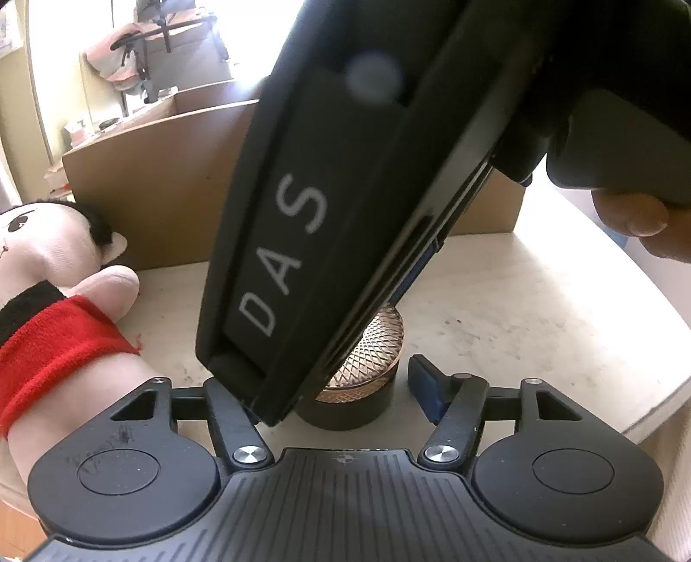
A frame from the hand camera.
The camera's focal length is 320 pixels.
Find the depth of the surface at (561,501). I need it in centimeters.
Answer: 4.1
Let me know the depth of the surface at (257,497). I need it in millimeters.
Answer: 51
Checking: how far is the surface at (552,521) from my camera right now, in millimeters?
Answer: 38
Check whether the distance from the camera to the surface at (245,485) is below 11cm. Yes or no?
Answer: Yes.
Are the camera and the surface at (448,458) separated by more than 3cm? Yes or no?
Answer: Yes.
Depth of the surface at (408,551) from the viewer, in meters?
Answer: 0.039
